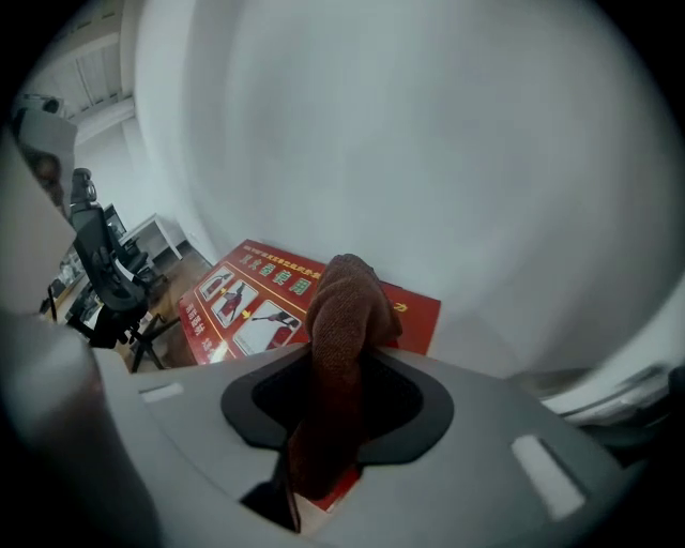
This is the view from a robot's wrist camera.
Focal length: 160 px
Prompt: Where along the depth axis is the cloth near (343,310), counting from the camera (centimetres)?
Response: 9.6cm

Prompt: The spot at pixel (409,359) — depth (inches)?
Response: 3.1in

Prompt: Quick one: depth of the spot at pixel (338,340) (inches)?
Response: 3.6in

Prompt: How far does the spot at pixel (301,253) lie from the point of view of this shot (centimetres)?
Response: 23.5cm

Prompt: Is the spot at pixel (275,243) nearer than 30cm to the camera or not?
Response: yes

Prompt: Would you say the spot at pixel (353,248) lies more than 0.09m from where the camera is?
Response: yes

